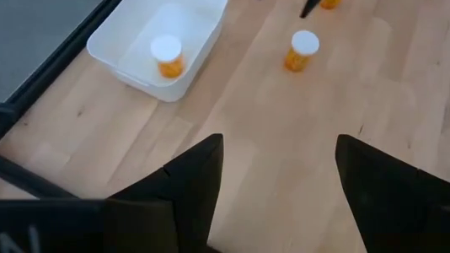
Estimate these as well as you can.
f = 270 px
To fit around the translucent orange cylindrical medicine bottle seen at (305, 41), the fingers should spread 4 cm.
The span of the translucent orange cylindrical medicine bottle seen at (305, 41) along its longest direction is 7 cm.
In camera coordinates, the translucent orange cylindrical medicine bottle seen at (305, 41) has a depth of 44 cm.
